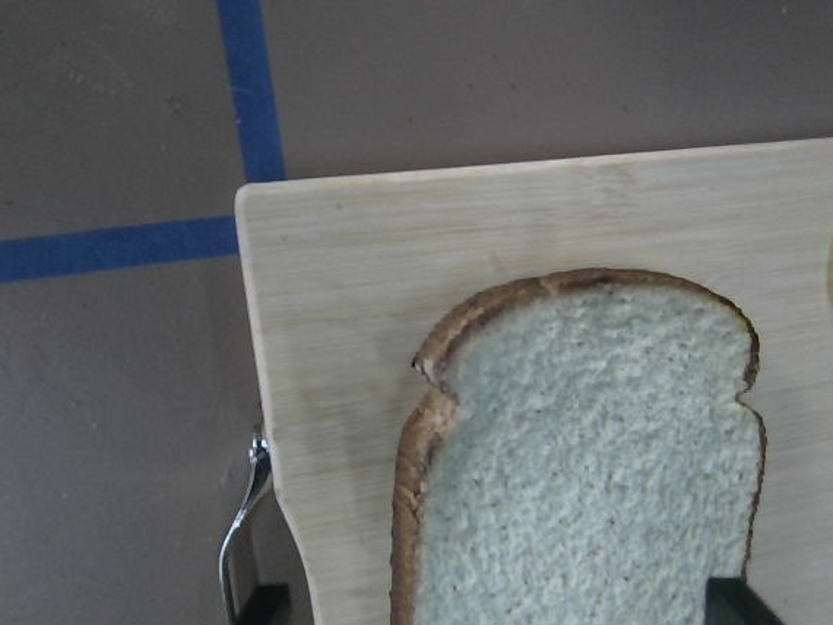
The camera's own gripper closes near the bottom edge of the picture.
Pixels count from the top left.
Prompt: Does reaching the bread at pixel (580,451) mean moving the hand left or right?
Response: Right

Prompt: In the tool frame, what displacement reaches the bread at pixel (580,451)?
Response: 2.5 cm right, 2.8 cm up, 2.4 cm forward

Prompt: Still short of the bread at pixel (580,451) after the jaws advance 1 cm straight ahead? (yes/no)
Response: Yes

